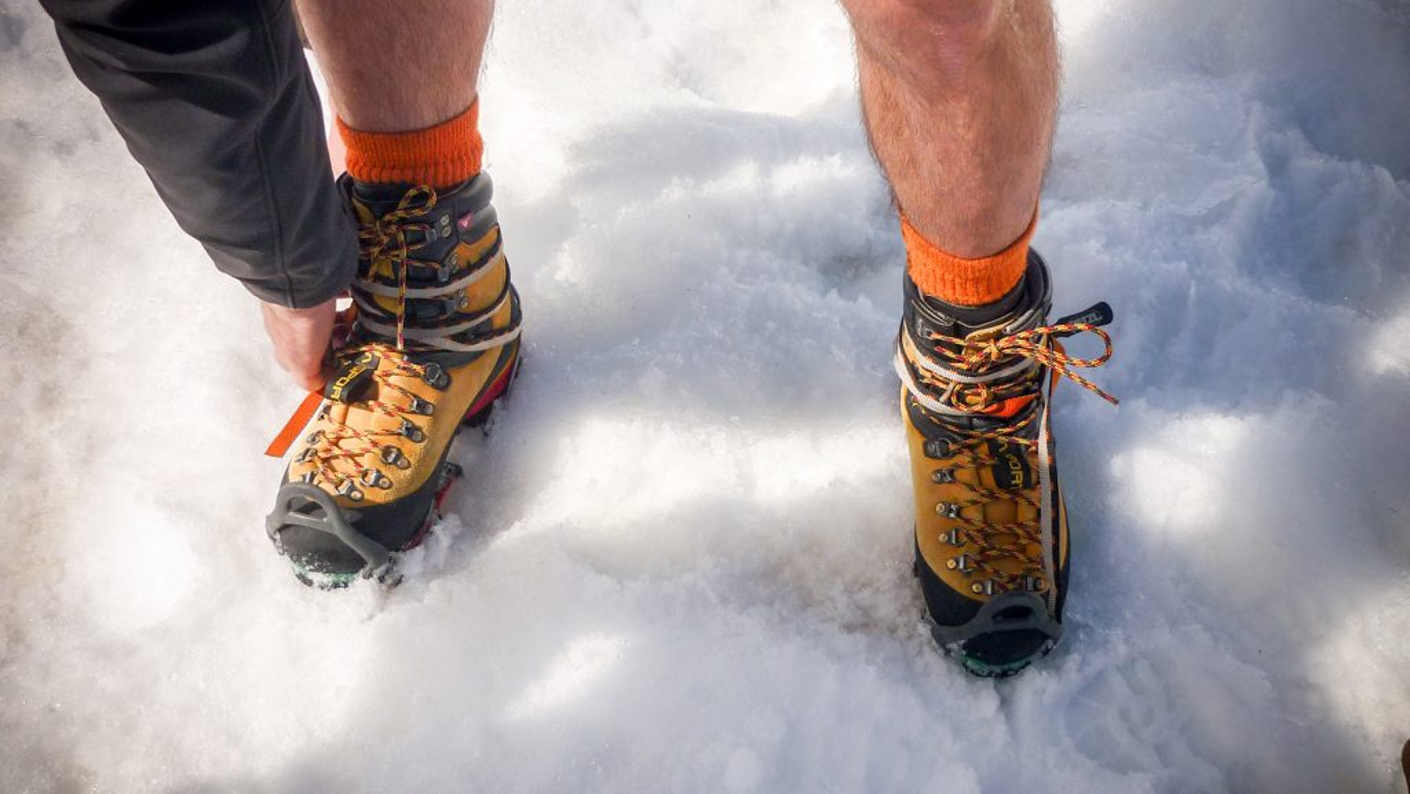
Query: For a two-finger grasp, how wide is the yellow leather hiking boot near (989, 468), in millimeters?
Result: Looks like 95 mm.
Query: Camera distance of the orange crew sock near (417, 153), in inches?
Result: Estimated at 29.1 in.
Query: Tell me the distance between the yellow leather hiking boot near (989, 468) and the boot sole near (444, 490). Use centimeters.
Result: 39.2 cm
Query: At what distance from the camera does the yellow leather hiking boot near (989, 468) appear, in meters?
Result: I'd estimate 0.729 m.
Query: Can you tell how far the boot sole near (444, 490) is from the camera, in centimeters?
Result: Depth: 79.1 cm.
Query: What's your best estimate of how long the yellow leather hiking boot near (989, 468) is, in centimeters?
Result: About 27.9 cm.
